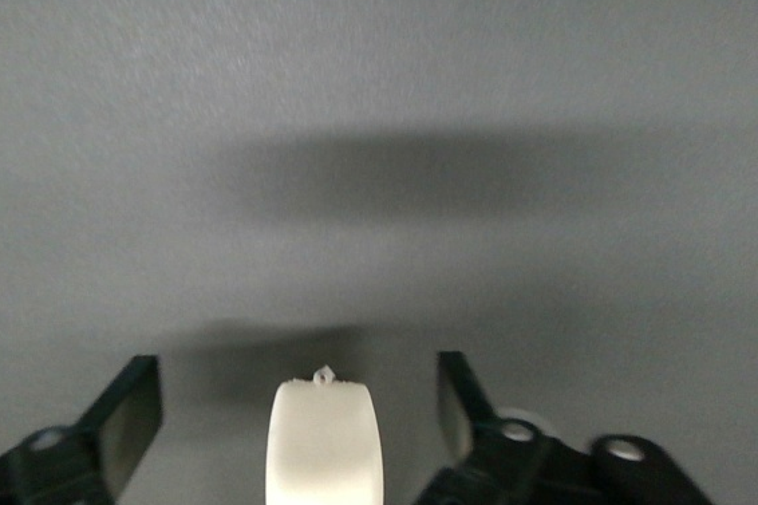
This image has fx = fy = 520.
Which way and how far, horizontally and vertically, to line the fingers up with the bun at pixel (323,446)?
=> 0.8 centimeters to the right, then 0.3 centimeters down
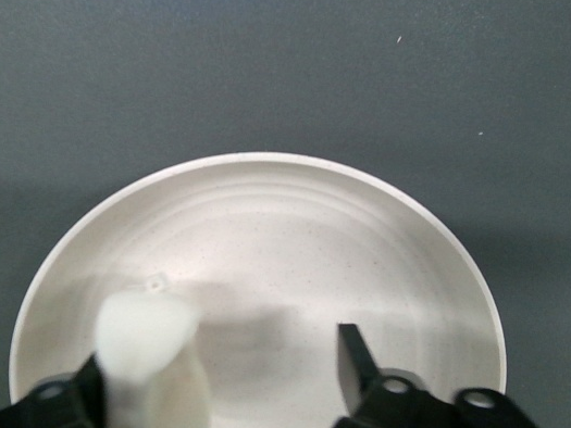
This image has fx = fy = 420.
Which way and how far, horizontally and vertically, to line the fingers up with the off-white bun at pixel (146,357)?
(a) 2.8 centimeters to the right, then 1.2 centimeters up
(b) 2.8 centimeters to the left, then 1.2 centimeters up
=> (b)
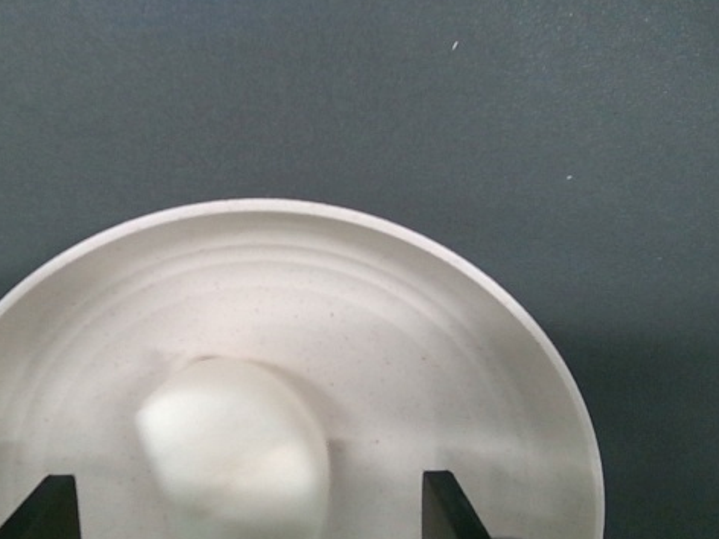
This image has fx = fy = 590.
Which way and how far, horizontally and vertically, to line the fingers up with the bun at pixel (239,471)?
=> 0.5 centimeters to the left, then 0.4 centimeters up
